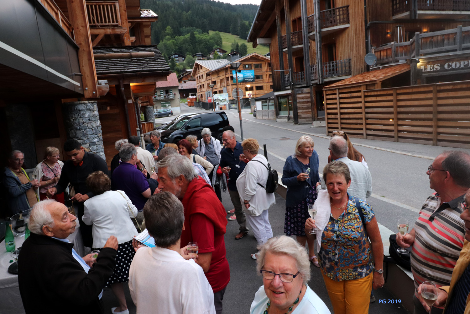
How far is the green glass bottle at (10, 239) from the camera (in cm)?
360.0
